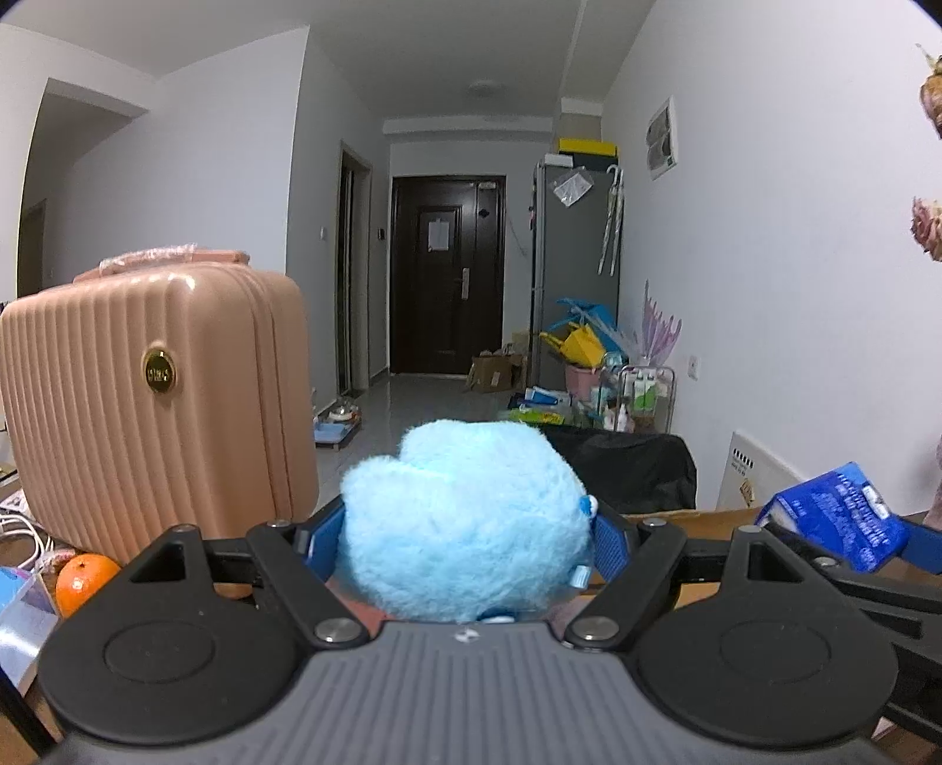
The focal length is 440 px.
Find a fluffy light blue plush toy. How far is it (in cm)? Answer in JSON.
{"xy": [464, 518], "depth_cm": 11.5}
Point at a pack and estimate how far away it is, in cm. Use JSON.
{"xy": [835, 512], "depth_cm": 12.8}
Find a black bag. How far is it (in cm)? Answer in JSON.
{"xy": [623, 471], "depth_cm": 98.1}
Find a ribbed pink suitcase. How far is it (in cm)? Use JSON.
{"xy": [158, 401], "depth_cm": 21.8}
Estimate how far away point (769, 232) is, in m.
0.979
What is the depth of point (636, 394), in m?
1.671
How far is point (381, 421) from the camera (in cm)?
317.9
